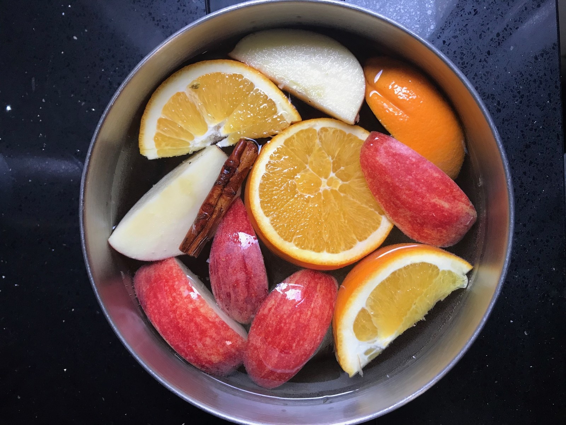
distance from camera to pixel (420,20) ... 0.31 metres
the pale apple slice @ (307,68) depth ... 0.30 metres
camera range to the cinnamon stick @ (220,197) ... 0.30 metres
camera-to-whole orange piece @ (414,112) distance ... 0.29 metres
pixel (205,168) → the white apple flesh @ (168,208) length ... 0.03 metres
